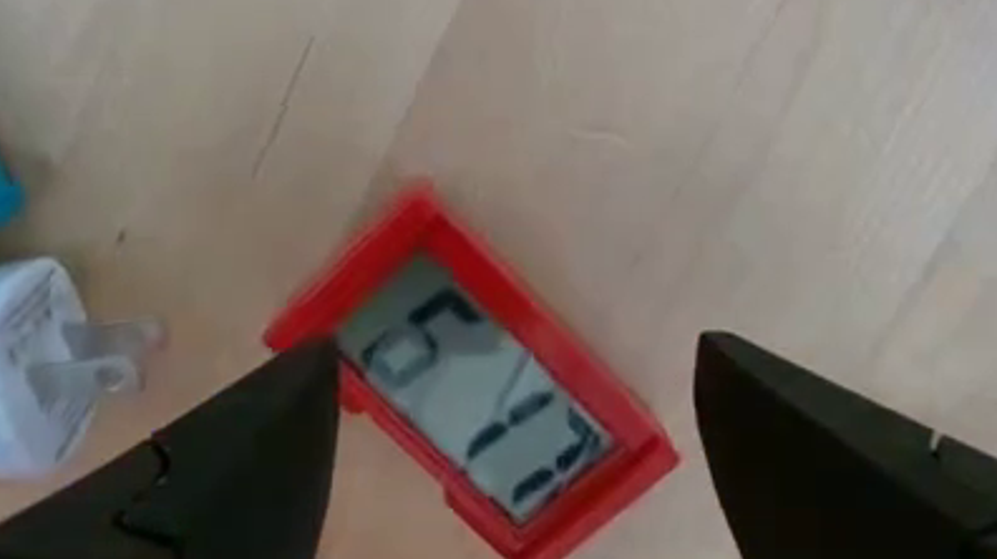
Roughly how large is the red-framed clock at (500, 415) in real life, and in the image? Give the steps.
True size ~ 6.4 cm
Endpoints: (339, 260), (609, 520)
Size in the image = sqrt((609 - 339)**2 + (520 - 260)**2) = 375 px
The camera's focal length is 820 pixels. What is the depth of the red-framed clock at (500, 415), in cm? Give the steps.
Distance = focal length * true size / size in the image = 820 * 6.4 / 375 = 14.0 cm
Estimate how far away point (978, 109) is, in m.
0.14
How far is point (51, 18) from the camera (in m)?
0.13
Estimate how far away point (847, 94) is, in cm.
13.6
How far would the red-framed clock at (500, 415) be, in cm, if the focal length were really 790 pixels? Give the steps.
Distance = focal length * true size / size in the image = 790 * 6.4 / 375 = 13.5 cm
